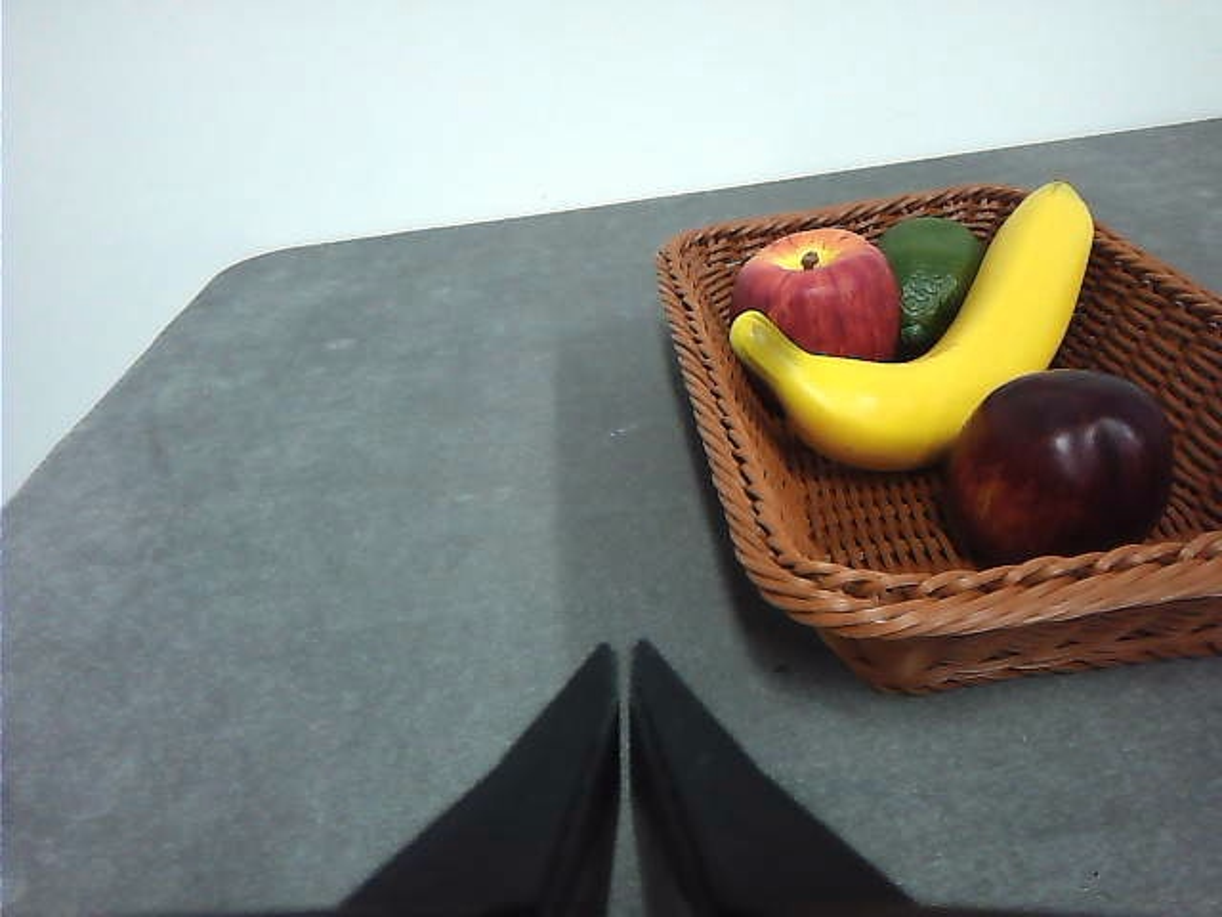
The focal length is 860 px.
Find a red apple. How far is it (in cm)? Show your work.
Position in the image: (825, 285)
Endpoints: (735, 279), (900, 300)
Apparent span = sqrt((900 - 735)^2 + (300 - 279)^2) = 166 px
Physical span ≈ 6.7 cm
Distance = focal length * physical span / apparent span = 860 * 6.7 / 166 = 34.7 cm
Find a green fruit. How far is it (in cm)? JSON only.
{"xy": [936, 253], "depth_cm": 38.3}
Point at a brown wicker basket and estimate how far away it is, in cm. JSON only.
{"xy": [846, 549], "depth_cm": 30.0}
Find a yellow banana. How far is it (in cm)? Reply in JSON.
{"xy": [871, 415], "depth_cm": 30.0}
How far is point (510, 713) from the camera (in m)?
0.269
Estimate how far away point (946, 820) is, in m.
0.223
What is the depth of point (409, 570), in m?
0.335
